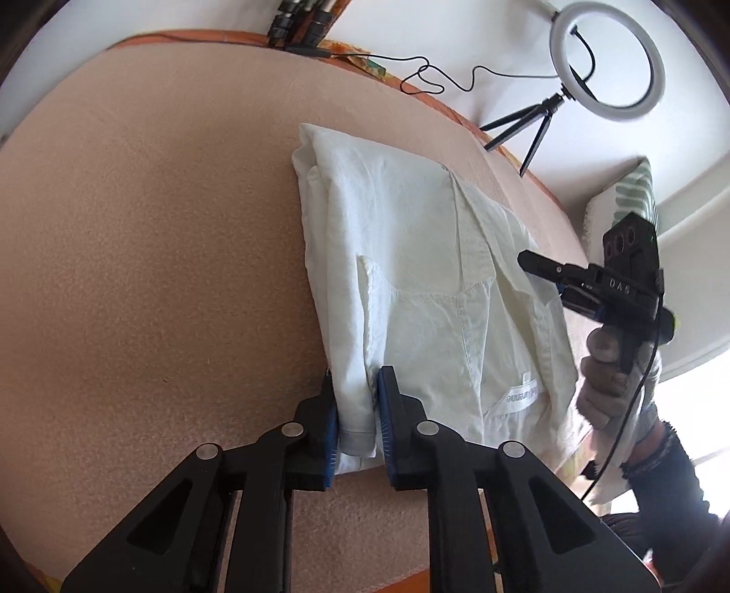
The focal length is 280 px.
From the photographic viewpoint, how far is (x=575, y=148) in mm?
502

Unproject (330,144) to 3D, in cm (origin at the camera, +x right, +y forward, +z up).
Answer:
(-1.9, 15.7, 10.0)

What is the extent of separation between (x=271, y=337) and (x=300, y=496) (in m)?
0.091

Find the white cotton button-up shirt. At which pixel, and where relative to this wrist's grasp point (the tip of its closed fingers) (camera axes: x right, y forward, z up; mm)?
(411, 274), offset (31, 36, 51)

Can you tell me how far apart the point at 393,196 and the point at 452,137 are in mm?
302

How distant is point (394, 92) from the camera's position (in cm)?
33.9

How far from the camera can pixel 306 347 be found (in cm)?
15.6

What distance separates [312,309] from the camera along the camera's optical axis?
16.6cm

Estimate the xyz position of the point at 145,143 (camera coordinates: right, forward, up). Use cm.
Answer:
(-16.6, 14.1, 12.3)

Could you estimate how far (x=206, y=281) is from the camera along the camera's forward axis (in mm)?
142

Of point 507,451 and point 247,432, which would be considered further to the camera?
point 247,432

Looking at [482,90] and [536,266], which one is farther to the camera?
[482,90]

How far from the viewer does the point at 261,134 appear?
19.8 centimetres

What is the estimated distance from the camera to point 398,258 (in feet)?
0.546

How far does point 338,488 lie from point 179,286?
0.143 metres

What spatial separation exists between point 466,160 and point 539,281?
249 millimetres

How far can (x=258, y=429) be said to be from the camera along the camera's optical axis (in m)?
0.127

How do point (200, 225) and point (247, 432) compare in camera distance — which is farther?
point (200, 225)

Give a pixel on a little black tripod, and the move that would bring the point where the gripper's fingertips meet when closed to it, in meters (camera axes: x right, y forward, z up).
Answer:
(545, 108), offset (0.344, 0.205, 0.393)
